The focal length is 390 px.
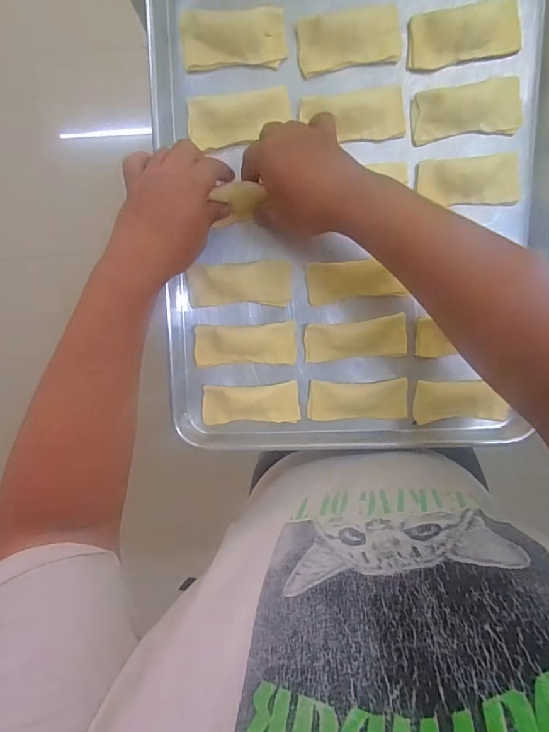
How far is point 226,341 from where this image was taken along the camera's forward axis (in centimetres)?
43.3

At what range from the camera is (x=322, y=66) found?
0.403 metres

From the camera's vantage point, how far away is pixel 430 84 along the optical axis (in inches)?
16.02

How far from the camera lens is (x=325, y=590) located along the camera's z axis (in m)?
0.259

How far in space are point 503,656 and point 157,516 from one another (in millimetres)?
579

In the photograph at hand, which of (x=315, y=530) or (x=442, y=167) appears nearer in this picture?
(x=315, y=530)

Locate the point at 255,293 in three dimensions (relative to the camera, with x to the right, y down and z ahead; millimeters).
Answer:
(-20, -79, 427)

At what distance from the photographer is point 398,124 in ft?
1.341

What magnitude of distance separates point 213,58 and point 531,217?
1.216 ft

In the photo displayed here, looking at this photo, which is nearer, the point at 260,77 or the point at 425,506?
the point at 425,506

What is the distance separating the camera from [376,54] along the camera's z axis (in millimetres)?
400

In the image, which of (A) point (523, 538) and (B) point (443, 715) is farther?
(A) point (523, 538)

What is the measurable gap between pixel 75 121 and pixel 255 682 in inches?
96.79

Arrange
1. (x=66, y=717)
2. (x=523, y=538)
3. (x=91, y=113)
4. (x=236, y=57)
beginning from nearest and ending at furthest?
(x=66, y=717) < (x=523, y=538) < (x=236, y=57) < (x=91, y=113)

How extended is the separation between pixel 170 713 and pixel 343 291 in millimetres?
360

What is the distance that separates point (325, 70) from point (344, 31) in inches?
1.44

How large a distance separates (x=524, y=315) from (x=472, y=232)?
7.2 cm

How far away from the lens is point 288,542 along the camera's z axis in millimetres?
311

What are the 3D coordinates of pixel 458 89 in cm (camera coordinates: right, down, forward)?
(18.4, -27.7, 39.4)

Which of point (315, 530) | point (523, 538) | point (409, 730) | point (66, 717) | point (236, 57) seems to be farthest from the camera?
point (236, 57)

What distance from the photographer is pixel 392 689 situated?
19.7cm

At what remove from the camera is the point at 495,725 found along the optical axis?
16.9cm

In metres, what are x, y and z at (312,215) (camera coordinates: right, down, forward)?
(0.032, -0.126, 0.329)
